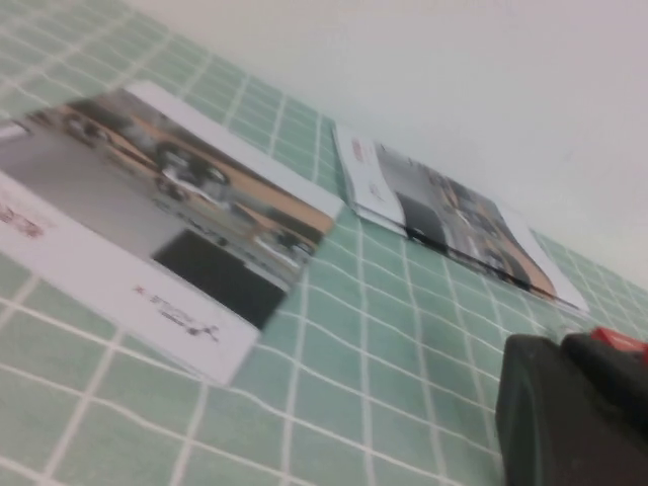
lens-to-surface at column 36, row 261 distance (centimetres):
28.5
the surface at column 43, row 95 or the surface at column 446, row 447 farther away:
surface at column 43, row 95
range to the surface at column 439, row 73 (centimetres):
68.5
the surface at column 341, row 354 z-depth (centimetres):
34.8
camera depth of the surface at column 548, row 461 (centimetres):
7.7
depth to the surface at column 495, row 330 (centimetres):
48.1
